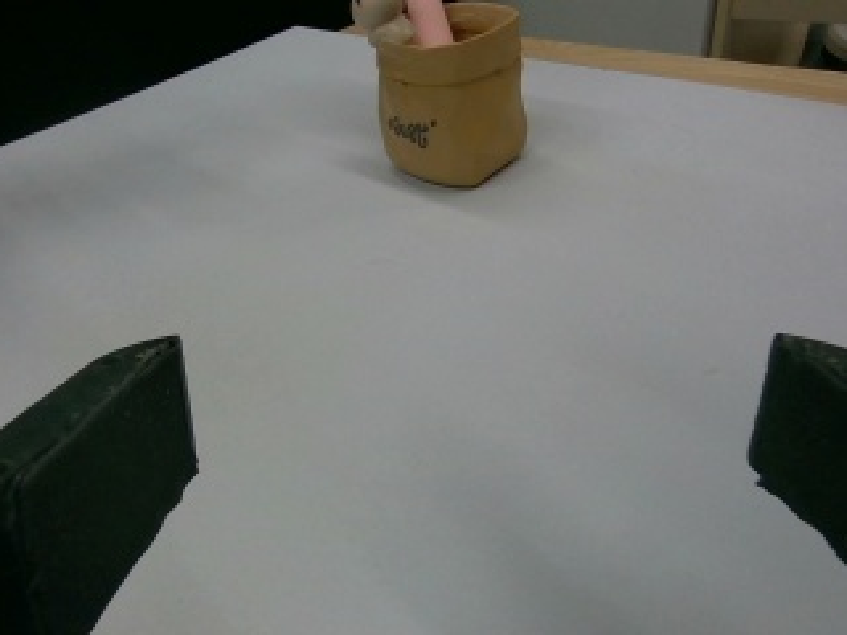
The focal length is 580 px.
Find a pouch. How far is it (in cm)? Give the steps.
Location: (448, 101)
Endpoints: (380, 102), (519, 90)
Size in pixels = √((519 - 380)² + (102 - 90)²) = 140 px
Real size ≈ 7.5 cm
Distance from the camera = focal length · real size / size in pixels = 580 · 7.5 / 140 = 31.1 cm
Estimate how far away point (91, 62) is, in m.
0.66
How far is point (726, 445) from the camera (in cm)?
17.3
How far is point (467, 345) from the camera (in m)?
0.23
